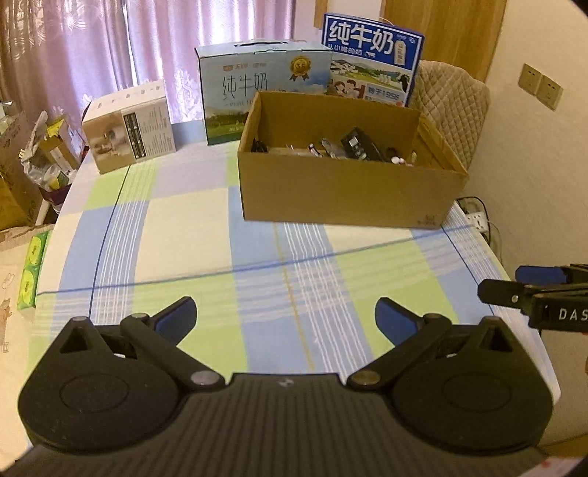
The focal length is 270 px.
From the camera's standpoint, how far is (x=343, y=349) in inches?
12.04

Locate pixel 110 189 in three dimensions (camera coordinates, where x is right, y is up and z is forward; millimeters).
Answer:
(-350, 88, 460)

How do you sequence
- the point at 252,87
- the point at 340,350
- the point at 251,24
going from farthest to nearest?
the point at 251,24
the point at 252,87
the point at 340,350

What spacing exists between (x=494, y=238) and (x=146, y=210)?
3.606ft

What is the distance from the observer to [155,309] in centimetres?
32.4

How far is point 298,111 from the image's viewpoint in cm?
49.2

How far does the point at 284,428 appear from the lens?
1.74 inches

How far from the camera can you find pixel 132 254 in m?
0.374

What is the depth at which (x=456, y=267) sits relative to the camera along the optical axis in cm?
38.9

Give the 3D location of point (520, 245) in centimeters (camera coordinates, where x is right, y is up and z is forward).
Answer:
(82.7, -4.1, 70.3)

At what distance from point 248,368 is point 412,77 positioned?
2.126 ft

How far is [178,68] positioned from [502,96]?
1.476m

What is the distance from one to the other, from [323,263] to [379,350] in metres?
0.147

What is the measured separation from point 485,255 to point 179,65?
4.922 feet

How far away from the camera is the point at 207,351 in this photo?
0.969 ft

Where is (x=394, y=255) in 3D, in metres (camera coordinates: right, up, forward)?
(0.167, -0.033, 0.402)

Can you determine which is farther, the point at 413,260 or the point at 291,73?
the point at 291,73

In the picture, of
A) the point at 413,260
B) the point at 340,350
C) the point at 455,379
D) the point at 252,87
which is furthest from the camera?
the point at 252,87

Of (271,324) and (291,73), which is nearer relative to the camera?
(271,324)

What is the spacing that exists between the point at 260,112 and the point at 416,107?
19.22 inches

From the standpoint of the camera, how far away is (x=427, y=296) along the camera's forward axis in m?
0.355

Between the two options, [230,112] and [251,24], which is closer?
[230,112]

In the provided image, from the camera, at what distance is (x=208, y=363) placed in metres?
0.286
